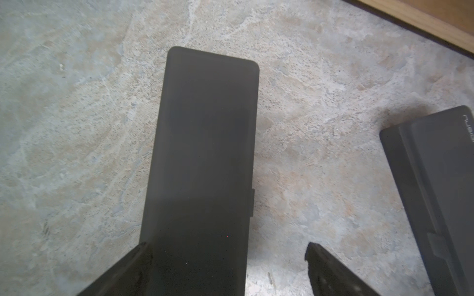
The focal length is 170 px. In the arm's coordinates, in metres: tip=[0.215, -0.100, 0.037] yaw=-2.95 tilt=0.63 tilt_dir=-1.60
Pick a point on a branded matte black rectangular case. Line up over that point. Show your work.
Branded matte black rectangular case: at (198, 211)
Going straight down, the gripper lands at: (228, 243)
Gap right in the picture ≈ -0.019 m
Gap up in the picture ≈ 0.018 m
Picture right, in the arm's axes = (cos(yaw), sin(yaw)) = (cos(-2.95), sin(-2.95)) = (-0.982, -0.190)
Picture up, in the arm's axes = (-sin(yaw), cos(yaw)) = (0.190, -0.982)
Move = gap right × picture right + gap up × picture up = -0.019 × (-0.982, -0.190) + 0.018 × (0.190, -0.982) = (0.022, -0.014) m
Goal = tip + move = (0.215, -0.100) + (0.022, -0.014) = (0.237, -0.114) m
Distance to move = √(0.022² + (-0.014)²) = 0.026 m
Lined up before the move (within 0.02 m)? 0.026 ≥ 0.02, so no
